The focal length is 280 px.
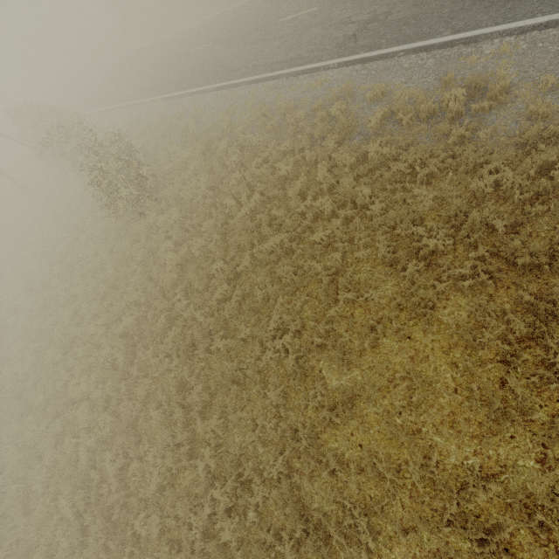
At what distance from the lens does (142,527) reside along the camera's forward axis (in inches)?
278

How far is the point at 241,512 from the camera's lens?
6230 millimetres

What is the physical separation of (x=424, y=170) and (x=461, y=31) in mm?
5086

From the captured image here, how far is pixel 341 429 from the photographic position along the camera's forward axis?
20.0 ft

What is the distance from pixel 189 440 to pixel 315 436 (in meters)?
3.53

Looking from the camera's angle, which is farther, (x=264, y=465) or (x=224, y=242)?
(x=224, y=242)

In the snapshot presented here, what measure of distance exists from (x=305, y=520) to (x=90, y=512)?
668 centimetres

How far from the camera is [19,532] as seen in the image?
9070 mm

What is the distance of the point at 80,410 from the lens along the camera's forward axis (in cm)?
967

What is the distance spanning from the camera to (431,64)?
28.3ft

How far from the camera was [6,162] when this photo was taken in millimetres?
31375

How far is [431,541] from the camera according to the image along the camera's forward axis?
4812 mm

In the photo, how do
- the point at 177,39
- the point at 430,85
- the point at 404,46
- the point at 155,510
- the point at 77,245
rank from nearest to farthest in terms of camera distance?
the point at 155,510
the point at 430,85
the point at 404,46
the point at 77,245
the point at 177,39

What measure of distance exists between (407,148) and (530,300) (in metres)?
5.10

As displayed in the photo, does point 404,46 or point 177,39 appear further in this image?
point 177,39

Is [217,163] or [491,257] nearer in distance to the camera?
[491,257]

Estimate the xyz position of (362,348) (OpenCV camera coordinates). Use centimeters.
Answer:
(193, 158, 646)

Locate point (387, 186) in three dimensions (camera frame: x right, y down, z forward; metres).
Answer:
(2.95, -2.54, 7.64)

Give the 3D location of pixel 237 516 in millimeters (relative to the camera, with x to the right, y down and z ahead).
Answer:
(-918, 5137, 6055)

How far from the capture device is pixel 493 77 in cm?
748

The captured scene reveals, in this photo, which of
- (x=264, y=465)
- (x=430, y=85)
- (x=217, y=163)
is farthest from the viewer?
(x=217, y=163)

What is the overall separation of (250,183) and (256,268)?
3.74m

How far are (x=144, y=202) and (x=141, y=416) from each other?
9.09 meters
